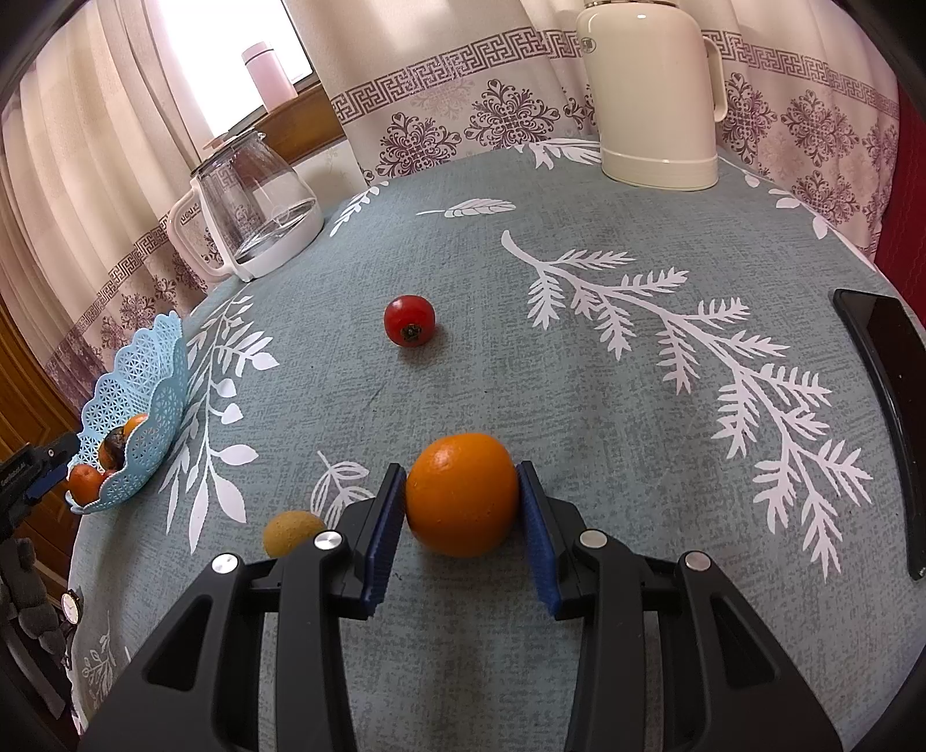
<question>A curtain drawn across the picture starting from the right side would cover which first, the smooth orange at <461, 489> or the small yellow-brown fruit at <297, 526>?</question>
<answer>the smooth orange</answer>
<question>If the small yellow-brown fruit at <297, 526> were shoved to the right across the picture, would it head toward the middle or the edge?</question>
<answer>the middle</answer>
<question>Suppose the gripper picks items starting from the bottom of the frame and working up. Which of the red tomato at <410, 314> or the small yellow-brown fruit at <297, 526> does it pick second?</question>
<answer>the red tomato</answer>
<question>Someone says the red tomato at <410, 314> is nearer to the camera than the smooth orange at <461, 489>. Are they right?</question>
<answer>no</answer>
